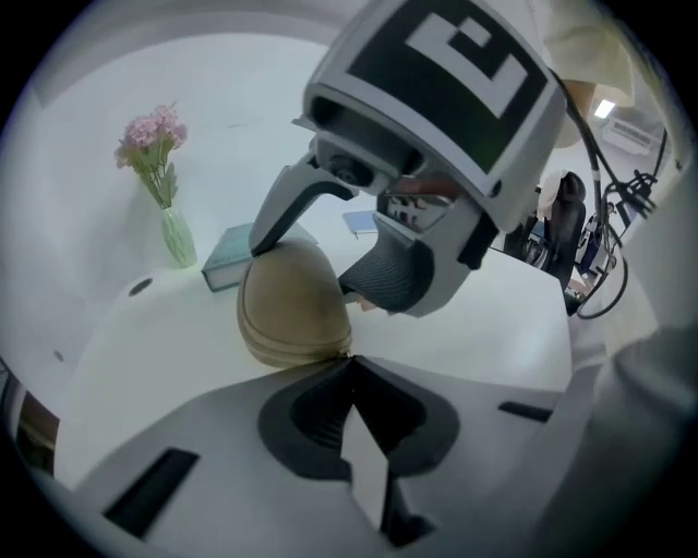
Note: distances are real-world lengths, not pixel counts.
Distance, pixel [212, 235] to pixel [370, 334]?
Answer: Somewhere around 17.3 in.
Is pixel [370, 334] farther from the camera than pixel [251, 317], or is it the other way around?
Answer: Pixel [370, 334] is further away.
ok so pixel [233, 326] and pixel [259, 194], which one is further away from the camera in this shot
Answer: Pixel [259, 194] is deeper.
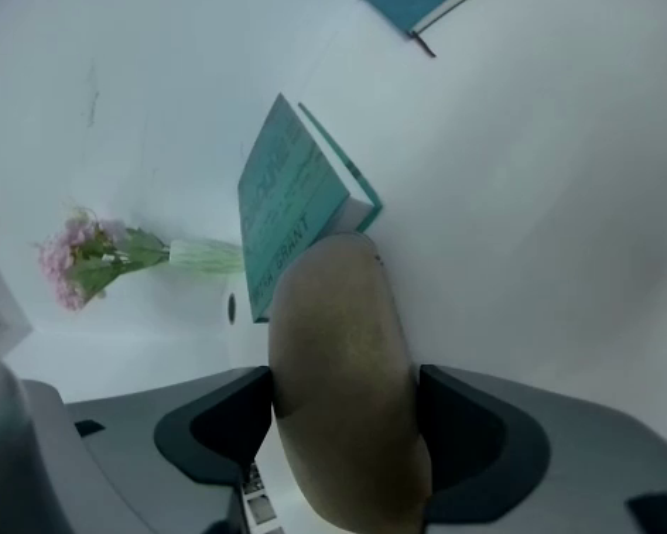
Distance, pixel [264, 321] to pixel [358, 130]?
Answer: Somewhere around 8.0 in.
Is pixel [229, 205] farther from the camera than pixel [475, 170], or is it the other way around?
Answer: Pixel [229, 205] is further away.
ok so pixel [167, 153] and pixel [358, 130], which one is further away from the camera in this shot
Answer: Pixel [167, 153] is deeper.
